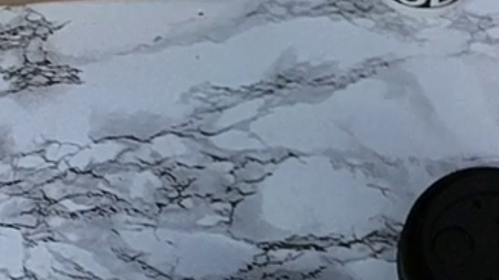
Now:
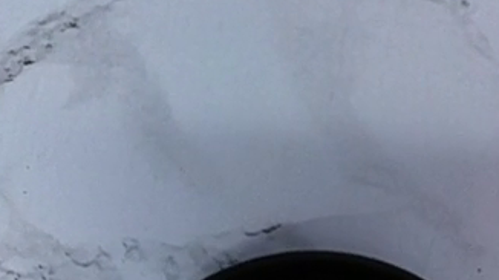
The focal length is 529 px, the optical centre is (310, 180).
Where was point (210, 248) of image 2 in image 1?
[448, 163]
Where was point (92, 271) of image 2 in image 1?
[393, 167]
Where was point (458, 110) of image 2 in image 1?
out of view
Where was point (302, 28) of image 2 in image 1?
[488, 82]
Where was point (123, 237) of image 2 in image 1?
[409, 155]
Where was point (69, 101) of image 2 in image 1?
[385, 96]
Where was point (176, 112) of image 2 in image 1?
[435, 108]
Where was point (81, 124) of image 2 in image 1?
[391, 106]
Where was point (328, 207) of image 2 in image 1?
[497, 153]
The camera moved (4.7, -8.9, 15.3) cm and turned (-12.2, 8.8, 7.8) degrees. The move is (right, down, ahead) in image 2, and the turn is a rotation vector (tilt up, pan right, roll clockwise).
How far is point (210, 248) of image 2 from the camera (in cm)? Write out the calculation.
Match in image 1: (448, 163)
Lens distortion: small
Without the rotation = (448, 163) rotated by (12.2, -8.8, -7.8) degrees = (356, 36)
Parallax in y = 36 - 248 = -212 px
Pixels from centre = 36 - 180 = -144 px
Depth = (focal length * move down - pixels from centre * move ahead) / parallax = (529 * (-8.9) - (-144) * 15.3) / (-212) = (-4708.1 - (-2203.2)) / (-212) = -2504.9 / (-212) = 11.8 cm
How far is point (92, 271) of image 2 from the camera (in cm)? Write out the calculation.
Match in image 1: (393, 167)
Lens distortion: too large to triangulate
Depth by eye: about 11.6 cm
